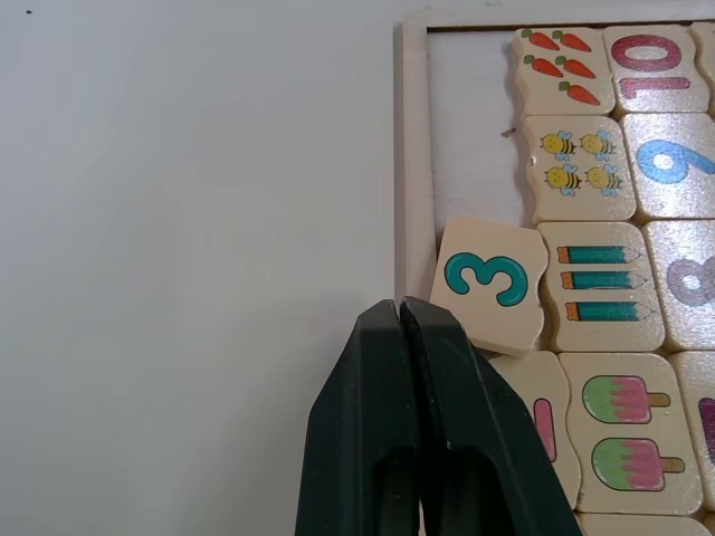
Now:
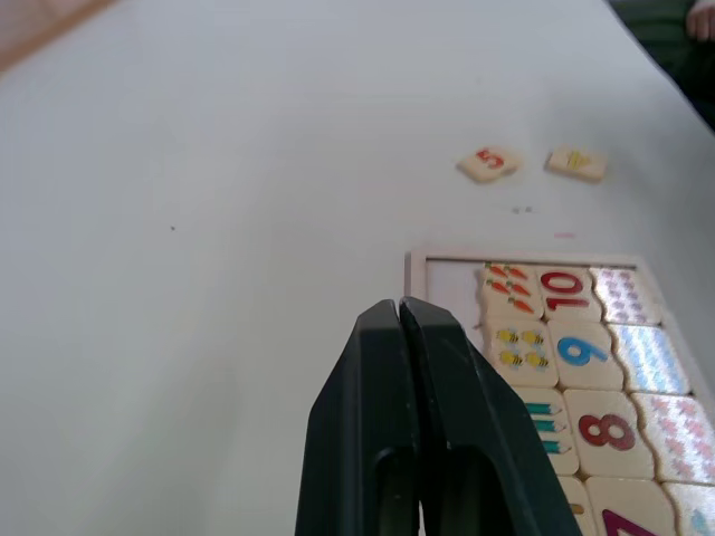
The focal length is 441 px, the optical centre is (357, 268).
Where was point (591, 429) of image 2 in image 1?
[687, 280]
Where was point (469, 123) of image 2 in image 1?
out of view
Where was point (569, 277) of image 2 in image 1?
[658, 42]
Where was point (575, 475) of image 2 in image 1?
[660, 349]
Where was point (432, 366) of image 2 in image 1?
on the gripper
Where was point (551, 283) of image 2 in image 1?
[629, 53]
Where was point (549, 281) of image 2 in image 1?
[625, 52]
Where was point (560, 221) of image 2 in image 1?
out of view
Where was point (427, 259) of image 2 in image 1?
[428, 31]
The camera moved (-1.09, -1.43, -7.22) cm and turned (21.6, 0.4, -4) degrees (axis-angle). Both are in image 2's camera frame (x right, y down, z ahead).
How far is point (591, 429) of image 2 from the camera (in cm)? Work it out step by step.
Same point in image 1: (687, 280)
Lens distortion: small
Without the rotation = (687, 280) rotated by (-21.6, -0.4, 4) degrees = (706, 482)
Disparity in x = 706 - 591 = 115 px
Pixels from centre = 706 - 357 = 349 px
Depth = (focal length · move right - pixels from centre · move ahead) / disparity = (441 · (-1.09) - 349 · (-7.22)) / 115 = (-480.69 - (-2519.78)) / 115 = 2039.09 / 115 = 17.7 cm
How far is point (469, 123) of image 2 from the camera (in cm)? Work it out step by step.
Same point in image 1: out of view, so can't triangulate
Depth by eye ≈ 34.0 cm
